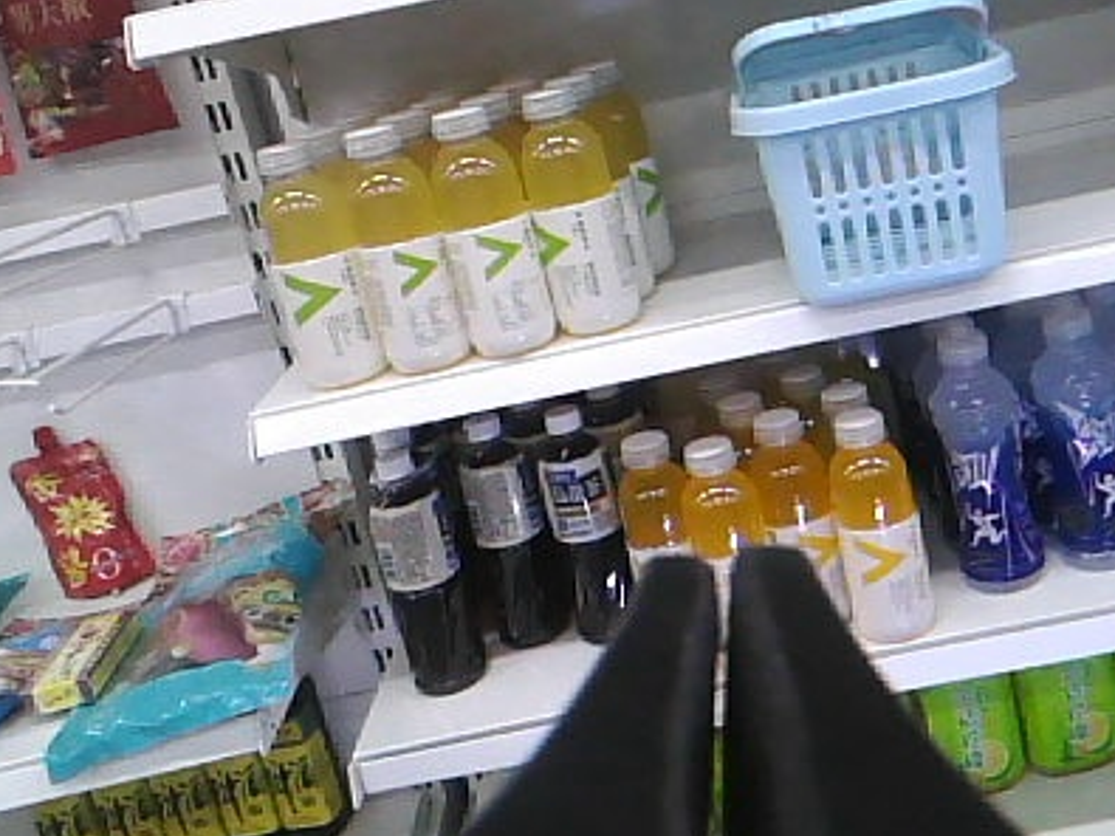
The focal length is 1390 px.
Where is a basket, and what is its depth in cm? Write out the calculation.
Pixel: (870, 103)
Edge pixels: (764, 173), (996, 126)
Size in the image = √((996 - 764)² + (173 - 126)²) = 237 px
Real size ≈ 16.1 cm
Distance from the camera = focal length × real size / size in the image = 1390 × 16.1 / 237 = 94.4 cm
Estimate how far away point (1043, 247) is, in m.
1.030
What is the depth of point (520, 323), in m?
1.021
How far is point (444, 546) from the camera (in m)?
1.158
